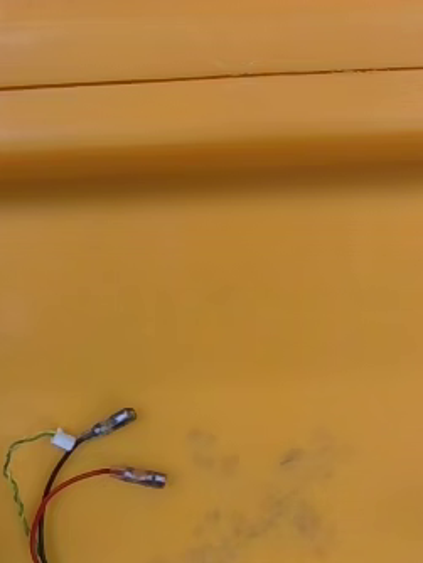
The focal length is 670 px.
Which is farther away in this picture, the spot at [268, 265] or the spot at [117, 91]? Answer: spot at [268, 265]
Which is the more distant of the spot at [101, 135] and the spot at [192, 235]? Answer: spot at [192, 235]
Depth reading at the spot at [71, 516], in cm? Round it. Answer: 26
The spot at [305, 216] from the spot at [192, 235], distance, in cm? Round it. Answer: 4
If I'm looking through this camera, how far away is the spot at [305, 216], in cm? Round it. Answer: 24
